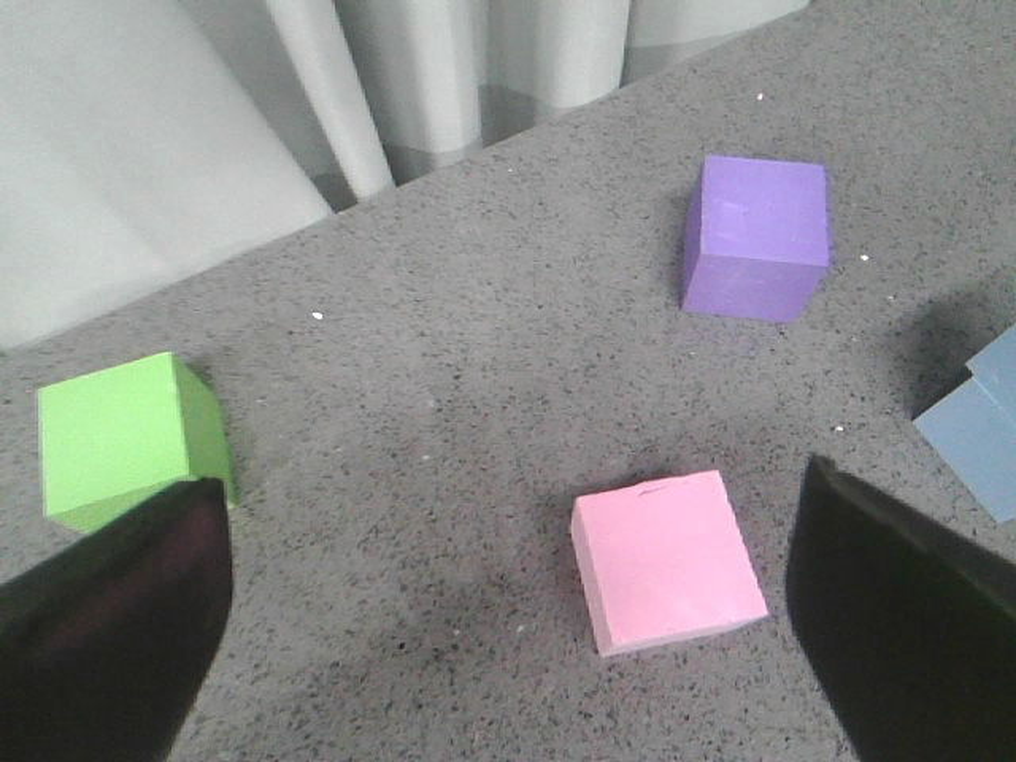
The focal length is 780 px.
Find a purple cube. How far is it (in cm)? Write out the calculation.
Pixel: (756, 230)
Opposite edges: (751, 316), (765, 161)
Span in the image = √((765 - 751)² + (316 - 161)²) = 156 px
Physical span ≈ 7.9 cm
Depth = focal length × physical span / span in the image = 780 × 7.9 / 156 = 39.5 cm
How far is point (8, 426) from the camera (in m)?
0.402
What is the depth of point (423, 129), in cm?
46.7
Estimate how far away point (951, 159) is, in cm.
45.9
